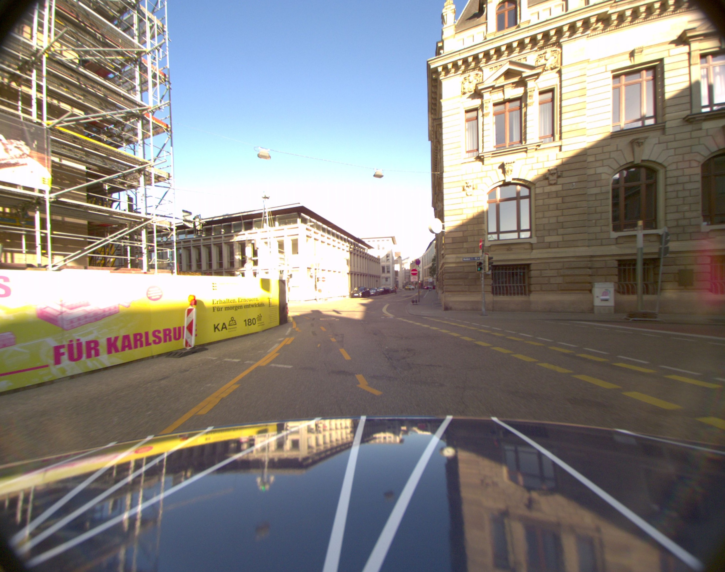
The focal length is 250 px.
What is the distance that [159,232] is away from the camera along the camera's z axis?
10125 millimetres

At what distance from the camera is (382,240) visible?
7064 centimetres

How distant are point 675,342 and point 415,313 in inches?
386

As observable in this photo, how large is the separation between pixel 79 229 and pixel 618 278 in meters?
23.9

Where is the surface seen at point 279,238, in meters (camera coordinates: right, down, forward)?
(-9.92, -5.83, 29.79)

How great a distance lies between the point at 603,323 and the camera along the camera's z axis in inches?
429

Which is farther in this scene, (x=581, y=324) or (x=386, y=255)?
(x=386, y=255)

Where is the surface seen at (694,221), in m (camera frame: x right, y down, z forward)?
(15.54, -3.19, 11.97)

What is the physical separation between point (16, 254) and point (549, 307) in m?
20.8

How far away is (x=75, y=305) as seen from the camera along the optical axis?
491 cm

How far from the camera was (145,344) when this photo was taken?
5.97 meters

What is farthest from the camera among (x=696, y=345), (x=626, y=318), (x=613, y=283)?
(x=613, y=283)

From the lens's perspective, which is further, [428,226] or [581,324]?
[428,226]

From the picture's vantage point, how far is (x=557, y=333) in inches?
334

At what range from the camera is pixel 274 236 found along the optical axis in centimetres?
2978

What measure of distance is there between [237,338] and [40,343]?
424 centimetres

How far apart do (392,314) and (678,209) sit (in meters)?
14.6

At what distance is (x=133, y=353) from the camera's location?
5.75 m

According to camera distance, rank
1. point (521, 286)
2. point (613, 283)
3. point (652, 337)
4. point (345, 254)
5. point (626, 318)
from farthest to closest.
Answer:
point (345, 254) > point (521, 286) > point (613, 283) > point (626, 318) > point (652, 337)

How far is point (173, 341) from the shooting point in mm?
6573

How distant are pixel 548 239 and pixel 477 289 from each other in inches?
174

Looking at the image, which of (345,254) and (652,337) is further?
(345,254)

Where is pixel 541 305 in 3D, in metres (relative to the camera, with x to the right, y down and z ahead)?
(9.75, 0.90, 13.93)
